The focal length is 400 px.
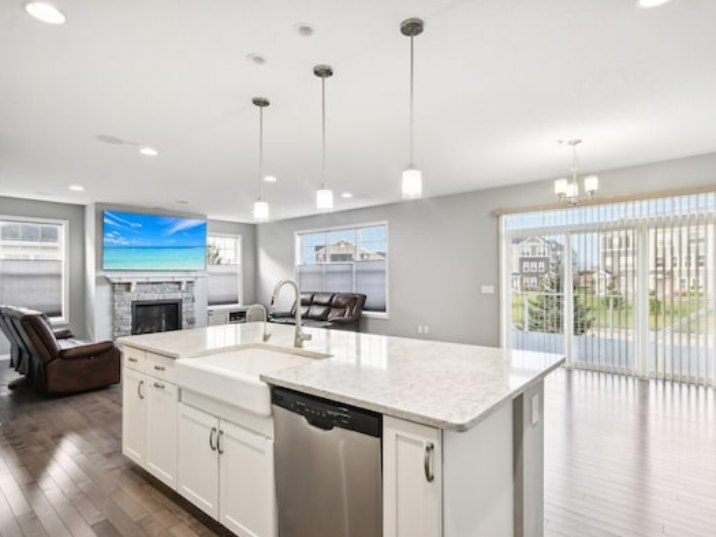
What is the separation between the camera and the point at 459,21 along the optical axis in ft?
6.93

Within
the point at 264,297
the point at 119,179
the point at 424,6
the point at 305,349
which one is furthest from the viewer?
the point at 264,297

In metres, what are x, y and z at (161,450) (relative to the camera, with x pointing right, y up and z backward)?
(-1.20, -1.12, -2.47)

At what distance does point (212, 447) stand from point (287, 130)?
2.80 meters

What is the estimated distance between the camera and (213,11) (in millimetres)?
2071

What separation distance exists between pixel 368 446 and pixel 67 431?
3459 millimetres

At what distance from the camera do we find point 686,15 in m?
2.03

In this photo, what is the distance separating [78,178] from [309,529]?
590 centimetres

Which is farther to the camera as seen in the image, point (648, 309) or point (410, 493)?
point (648, 309)

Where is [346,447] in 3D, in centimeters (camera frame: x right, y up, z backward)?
(-4, -67, -147)

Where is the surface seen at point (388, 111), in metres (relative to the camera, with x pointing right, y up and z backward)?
(0.26, 1.30, -3.30)

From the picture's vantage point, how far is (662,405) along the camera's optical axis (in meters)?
3.80

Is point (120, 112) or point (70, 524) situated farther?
point (120, 112)

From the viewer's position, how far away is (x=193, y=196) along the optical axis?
6.90 metres

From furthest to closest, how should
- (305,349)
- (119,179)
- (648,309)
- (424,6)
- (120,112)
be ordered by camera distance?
(119,179) → (648,309) → (120,112) → (305,349) → (424,6)

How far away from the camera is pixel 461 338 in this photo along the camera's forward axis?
6502 millimetres

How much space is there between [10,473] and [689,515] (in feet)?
14.0

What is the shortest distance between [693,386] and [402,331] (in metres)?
4.22

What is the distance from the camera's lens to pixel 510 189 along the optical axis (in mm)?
5947

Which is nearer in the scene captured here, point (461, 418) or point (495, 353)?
point (461, 418)

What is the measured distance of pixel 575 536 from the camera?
1979 millimetres

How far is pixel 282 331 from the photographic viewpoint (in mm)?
3127

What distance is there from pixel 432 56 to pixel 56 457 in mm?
3880
